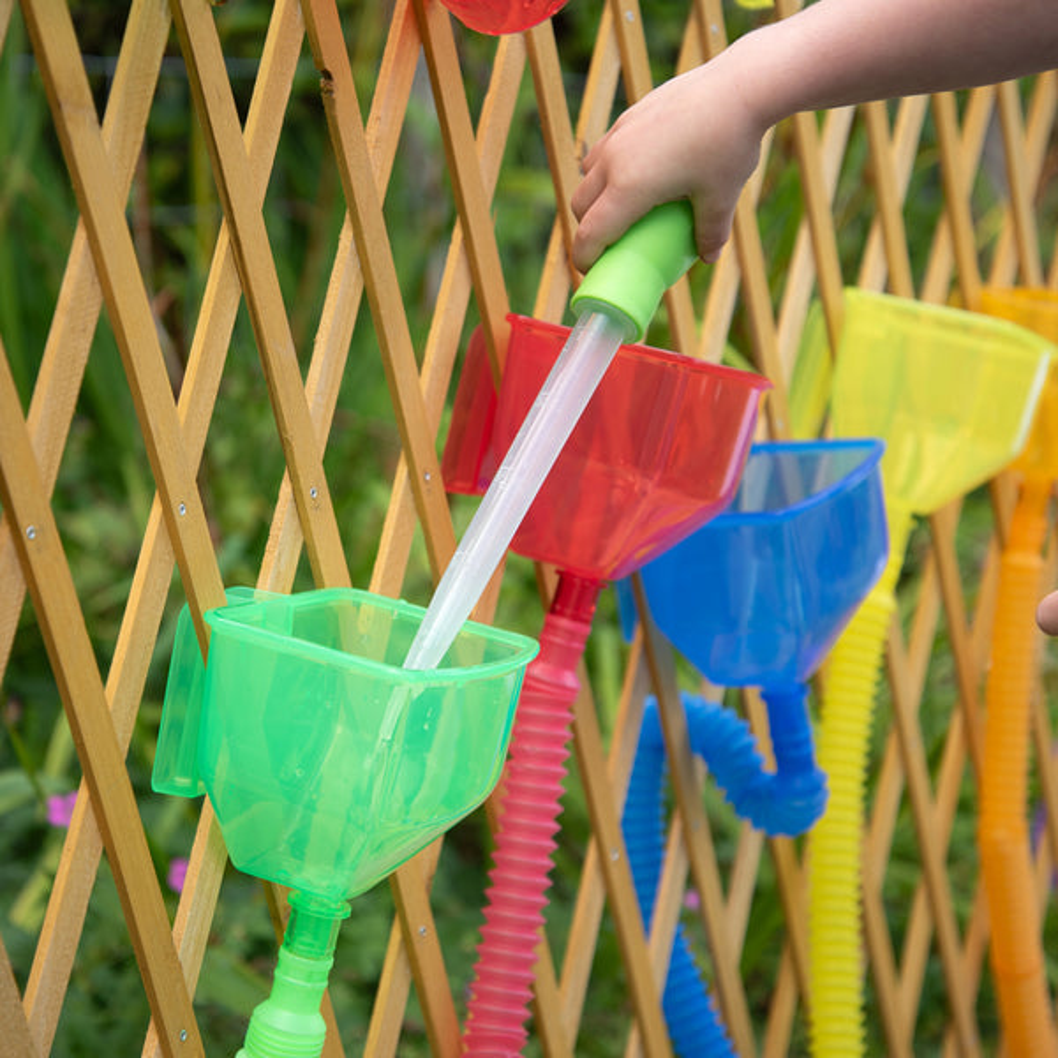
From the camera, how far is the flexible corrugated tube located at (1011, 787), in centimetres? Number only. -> 112.3
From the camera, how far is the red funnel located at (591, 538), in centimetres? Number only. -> 86.0
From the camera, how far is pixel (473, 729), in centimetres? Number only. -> 76.0
